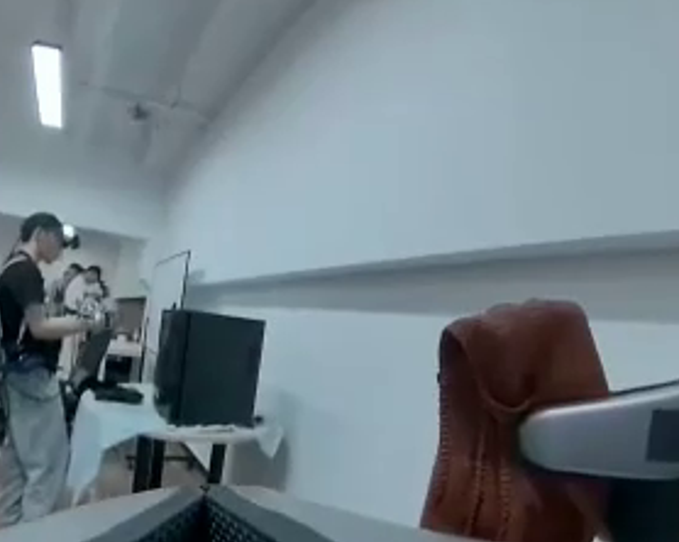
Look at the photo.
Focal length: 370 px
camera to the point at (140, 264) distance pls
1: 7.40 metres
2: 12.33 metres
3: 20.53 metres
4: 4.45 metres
4
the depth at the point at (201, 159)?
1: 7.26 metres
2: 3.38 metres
2
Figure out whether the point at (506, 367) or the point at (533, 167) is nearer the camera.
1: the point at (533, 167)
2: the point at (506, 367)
2
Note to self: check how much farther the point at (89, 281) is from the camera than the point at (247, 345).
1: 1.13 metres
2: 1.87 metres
2
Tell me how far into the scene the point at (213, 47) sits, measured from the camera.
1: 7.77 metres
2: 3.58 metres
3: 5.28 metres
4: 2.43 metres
4
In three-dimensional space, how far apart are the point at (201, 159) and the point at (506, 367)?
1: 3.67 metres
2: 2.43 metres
1
